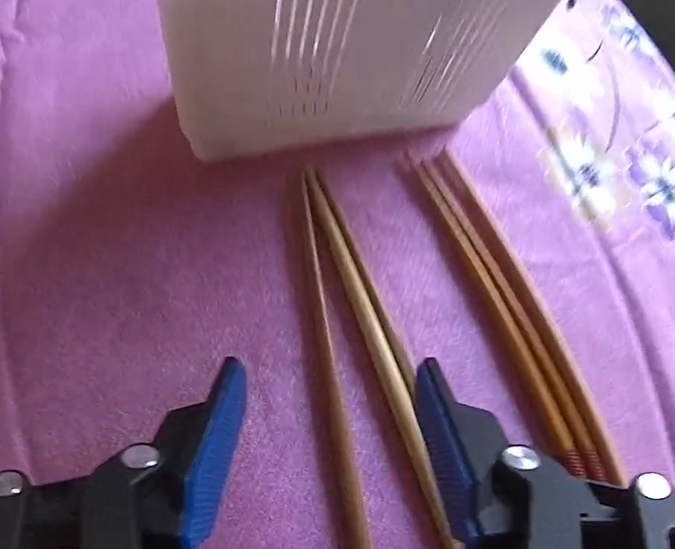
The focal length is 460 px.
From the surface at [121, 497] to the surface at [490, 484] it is 0.066 meters.
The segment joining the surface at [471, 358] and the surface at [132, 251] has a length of 0.138 meters.
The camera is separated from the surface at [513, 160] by 0.210 meters.
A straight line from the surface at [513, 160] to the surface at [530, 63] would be 0.082 meters long.
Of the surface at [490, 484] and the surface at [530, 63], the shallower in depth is the surface at [490, 484].
